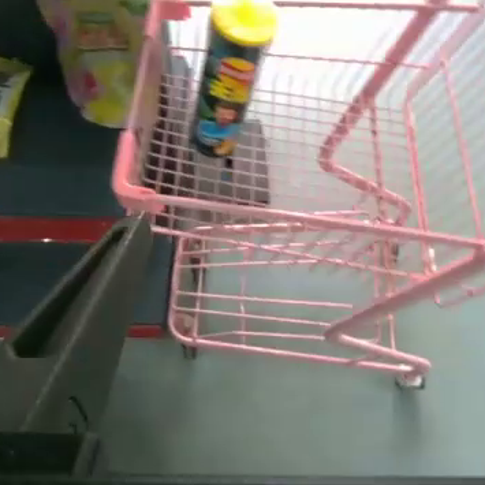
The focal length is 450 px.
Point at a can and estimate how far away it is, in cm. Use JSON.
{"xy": [242, 23], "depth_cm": 44.0}
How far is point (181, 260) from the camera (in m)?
1.075
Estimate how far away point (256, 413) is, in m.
1.084
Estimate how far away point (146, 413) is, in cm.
104.5
